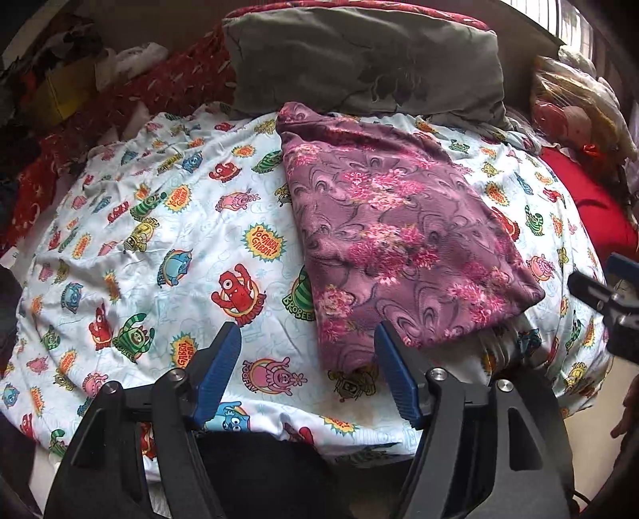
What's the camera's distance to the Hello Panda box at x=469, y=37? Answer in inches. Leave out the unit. Not in this picture.
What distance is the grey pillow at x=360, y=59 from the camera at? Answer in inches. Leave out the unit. 14.8
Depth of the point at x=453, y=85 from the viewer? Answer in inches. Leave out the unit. 14.9
